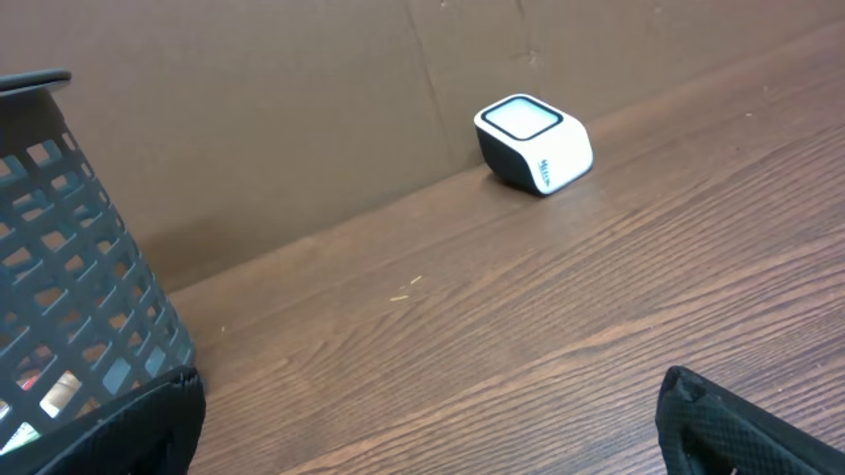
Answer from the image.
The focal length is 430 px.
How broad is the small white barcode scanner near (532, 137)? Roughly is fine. Side to side, the width of the small white barcode scanner near (532, 137) is about 12 cm.
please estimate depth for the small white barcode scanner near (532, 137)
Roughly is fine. The distance between the lens and the small white barcode scanner near (532, 137) is 49 cm.
